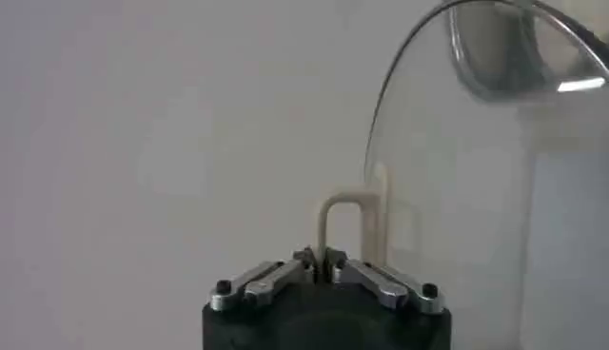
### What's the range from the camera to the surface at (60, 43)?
41.3 centimetres

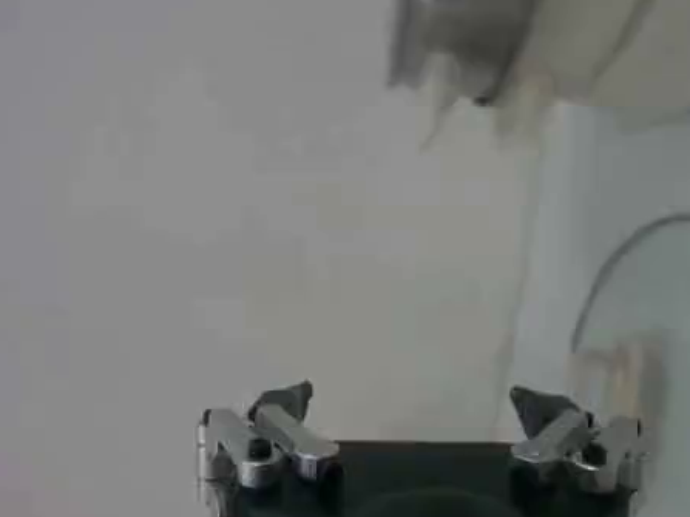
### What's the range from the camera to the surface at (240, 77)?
41.9 centimetres

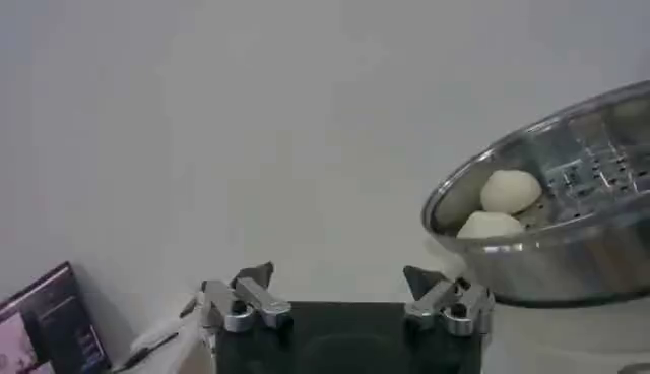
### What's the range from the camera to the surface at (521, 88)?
43.7 centimetres

